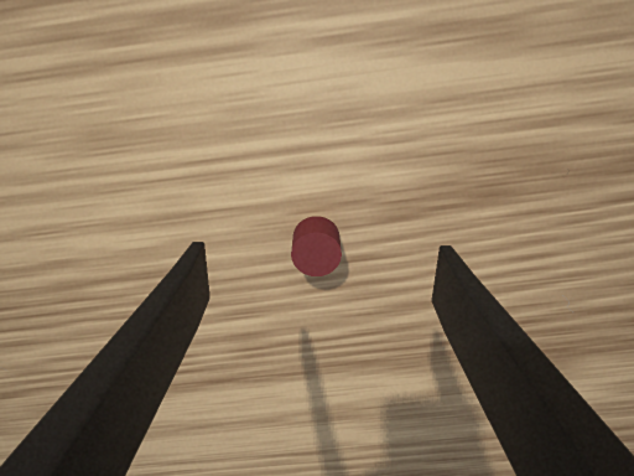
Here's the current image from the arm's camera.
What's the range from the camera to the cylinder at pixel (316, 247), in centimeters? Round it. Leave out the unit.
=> 25
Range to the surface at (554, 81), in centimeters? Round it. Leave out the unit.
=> 23
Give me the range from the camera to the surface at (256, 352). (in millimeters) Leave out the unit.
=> 311
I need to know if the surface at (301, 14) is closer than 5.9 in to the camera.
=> No.
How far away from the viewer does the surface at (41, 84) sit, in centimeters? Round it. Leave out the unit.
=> 23
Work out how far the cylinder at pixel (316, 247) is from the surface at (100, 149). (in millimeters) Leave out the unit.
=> 129
